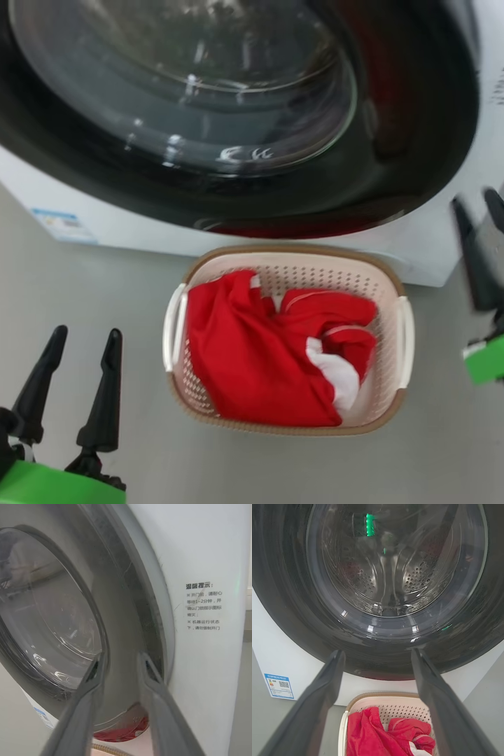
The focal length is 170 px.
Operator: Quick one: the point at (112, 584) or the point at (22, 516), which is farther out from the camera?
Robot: The point at (22, 516)
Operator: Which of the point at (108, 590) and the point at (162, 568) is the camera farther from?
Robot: The point at (162, 568)
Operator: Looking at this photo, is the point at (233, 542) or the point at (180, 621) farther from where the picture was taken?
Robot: The point at (180, 621)
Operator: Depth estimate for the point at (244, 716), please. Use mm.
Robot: Approx. 562 mm
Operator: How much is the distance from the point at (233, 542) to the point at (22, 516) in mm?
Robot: Approx. 186 mm
